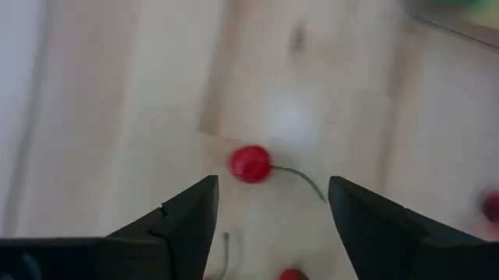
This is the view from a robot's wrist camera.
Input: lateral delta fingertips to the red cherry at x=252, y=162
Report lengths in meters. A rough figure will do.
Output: left by 0.01
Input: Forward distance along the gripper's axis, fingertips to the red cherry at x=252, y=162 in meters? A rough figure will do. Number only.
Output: 0.03
